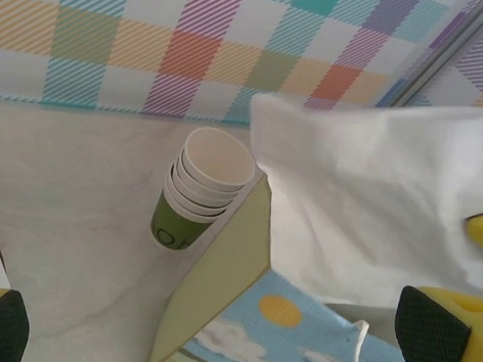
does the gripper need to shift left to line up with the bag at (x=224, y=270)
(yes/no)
No.
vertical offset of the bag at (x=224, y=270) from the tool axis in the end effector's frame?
Down: 0.146 metres.
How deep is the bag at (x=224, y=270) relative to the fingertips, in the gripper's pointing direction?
0.177 metres.
